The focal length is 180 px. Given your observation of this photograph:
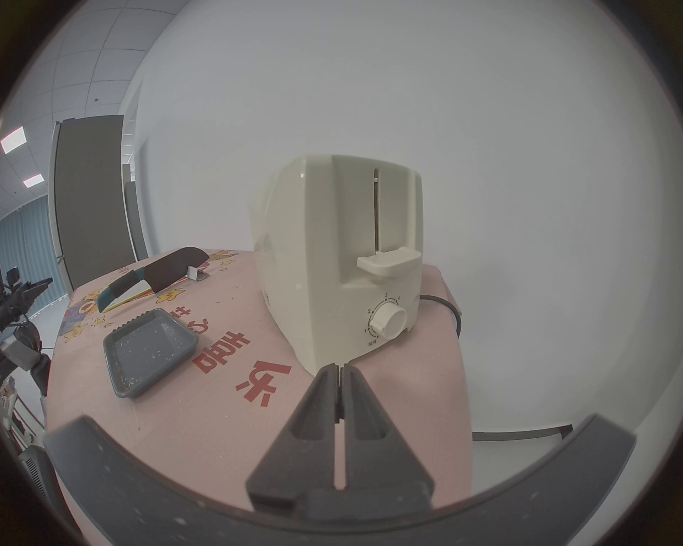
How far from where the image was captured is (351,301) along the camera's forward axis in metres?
0.129

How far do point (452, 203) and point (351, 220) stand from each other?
0.331 m

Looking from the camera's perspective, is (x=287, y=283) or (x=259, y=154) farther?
(x=259, y=154)

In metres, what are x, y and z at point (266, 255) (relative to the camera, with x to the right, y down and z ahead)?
(-0.069, -0.016, 0.165)

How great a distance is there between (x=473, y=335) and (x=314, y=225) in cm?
50.4

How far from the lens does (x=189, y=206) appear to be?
668 mm

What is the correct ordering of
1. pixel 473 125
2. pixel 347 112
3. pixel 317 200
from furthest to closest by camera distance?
pixel 347 112
pixel 473 125
pixel 317 200

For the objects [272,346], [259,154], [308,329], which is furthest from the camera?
[259,154]

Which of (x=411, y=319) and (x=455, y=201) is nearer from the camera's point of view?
(x=411, y=319)

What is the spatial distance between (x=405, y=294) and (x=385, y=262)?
0.057 metres

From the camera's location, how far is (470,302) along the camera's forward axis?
1.261ft

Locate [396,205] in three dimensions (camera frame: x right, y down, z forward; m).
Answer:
(0.044, -0.054, 0.139)

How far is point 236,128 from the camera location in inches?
17.53

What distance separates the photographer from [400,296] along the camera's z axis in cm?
15.7

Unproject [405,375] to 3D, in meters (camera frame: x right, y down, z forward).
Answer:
(0.055, 0.087, 0.140)

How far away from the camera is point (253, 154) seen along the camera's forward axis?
452 millimetres

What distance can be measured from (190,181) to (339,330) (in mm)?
937

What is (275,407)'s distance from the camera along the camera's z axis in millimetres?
114

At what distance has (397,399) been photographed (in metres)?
0.120

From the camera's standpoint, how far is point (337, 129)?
0.358 meters

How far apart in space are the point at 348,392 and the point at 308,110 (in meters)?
0.538

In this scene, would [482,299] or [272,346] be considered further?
[482,299]

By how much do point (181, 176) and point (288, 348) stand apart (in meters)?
0.991
